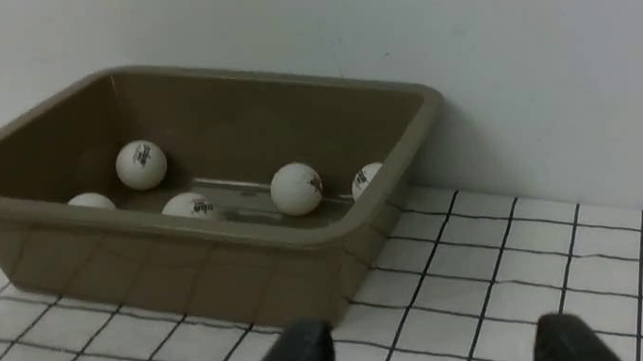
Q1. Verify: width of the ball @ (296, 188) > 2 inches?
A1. no

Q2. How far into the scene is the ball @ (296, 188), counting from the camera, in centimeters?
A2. Close to 63.7 centimeters.

